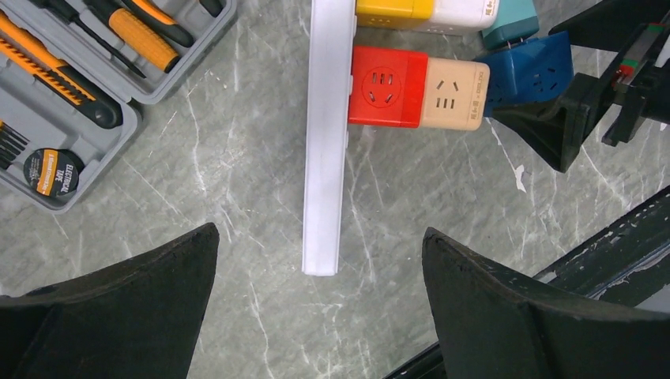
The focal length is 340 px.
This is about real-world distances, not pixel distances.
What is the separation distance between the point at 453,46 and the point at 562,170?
154 mm

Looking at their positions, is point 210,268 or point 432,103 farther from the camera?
point 432,103

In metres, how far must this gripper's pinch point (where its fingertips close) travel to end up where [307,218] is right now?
0.122

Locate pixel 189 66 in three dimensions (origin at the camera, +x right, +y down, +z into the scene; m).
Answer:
(-0.123, -0.106, 0.288)

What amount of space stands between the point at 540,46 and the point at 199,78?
0.976 ft

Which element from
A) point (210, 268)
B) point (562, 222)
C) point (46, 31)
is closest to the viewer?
point (210, 268)

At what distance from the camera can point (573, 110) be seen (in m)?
0.197

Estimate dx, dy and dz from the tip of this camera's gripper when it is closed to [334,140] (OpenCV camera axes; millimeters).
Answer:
(6, -55, 107)

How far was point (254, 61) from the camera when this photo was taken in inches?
12.26

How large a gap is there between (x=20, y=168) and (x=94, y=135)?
68 millimetres

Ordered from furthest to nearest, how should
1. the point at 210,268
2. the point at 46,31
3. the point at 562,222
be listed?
the point at 562,222, the point at 46,31, the point at 210,268

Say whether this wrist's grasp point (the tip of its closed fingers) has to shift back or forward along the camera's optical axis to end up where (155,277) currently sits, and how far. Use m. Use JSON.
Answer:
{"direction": "back", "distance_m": 0.055}

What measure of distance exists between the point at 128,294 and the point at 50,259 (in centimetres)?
34.0

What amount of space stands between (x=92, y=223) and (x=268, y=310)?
0.645 feet

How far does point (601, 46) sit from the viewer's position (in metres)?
0.285

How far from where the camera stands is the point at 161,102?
0.309 metres

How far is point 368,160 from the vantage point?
349mm

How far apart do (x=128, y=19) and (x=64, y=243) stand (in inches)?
8.69

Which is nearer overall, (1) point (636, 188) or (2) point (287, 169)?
(2) point (287, 169)

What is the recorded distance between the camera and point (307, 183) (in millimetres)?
264

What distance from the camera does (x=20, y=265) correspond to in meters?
0.329

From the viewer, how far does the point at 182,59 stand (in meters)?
0.281

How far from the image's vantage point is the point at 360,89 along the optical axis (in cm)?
26.6

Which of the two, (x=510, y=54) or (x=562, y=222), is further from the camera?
(x=562, y=222)

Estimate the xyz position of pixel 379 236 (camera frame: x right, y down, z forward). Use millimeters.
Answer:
(49, 49, 371)

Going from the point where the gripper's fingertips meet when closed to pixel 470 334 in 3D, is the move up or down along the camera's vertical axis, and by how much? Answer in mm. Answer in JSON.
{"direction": "down", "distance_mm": 23}

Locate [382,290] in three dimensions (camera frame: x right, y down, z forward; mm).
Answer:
(54, 112, 388)
